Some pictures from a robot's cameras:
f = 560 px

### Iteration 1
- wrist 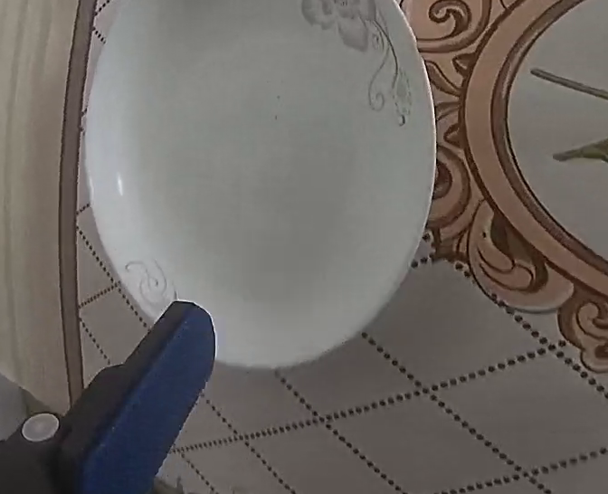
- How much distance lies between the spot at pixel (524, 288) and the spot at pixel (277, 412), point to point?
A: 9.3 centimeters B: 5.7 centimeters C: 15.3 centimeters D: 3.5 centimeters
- C: 15.3 centimeters
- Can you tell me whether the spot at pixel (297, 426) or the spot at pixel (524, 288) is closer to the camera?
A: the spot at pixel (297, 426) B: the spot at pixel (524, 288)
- B: the spot at pixel (524, 288)
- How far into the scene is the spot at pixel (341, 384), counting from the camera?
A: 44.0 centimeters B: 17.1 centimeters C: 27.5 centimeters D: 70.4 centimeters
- C: 27.5 centimeters

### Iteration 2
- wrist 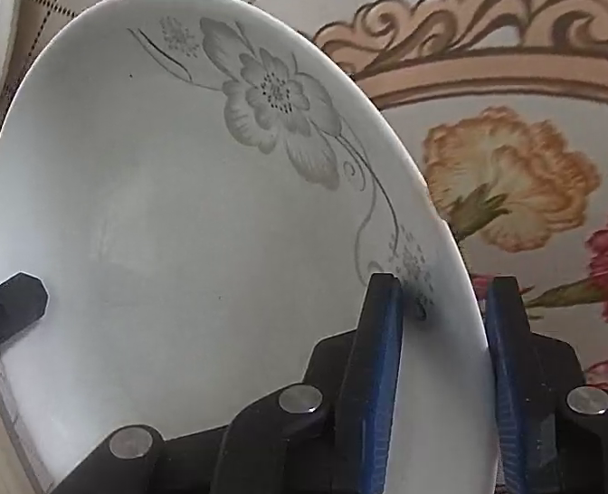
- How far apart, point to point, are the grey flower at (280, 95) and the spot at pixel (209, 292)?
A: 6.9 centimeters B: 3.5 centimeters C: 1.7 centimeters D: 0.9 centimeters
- A: 6.9 centimeters
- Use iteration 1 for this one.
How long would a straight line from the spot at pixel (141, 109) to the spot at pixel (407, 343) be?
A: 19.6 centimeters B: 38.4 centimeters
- A: 19.6 centimeters
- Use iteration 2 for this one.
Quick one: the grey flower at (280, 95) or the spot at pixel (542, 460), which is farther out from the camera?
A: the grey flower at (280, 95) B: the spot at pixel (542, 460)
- A: the grey flower at (280, 95)
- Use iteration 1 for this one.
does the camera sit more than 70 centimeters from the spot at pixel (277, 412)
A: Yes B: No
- B: No
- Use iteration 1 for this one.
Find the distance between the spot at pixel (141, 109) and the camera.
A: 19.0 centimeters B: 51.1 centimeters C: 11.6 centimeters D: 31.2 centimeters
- D: 31.2 centimeters
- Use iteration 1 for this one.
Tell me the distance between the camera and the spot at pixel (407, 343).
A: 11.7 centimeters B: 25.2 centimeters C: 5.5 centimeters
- B: 25.2 centimeters
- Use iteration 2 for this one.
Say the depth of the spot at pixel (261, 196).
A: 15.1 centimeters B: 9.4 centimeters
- A: 15.1 centimeters
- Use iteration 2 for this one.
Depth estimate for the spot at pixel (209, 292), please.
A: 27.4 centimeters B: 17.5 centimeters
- B: 17.5 centimeters
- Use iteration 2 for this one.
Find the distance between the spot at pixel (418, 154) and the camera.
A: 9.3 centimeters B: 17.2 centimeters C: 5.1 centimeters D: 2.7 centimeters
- B: 17.2 centimeters
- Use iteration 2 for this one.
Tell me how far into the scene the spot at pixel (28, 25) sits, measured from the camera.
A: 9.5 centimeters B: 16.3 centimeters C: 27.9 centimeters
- C: 27.9 centimeters
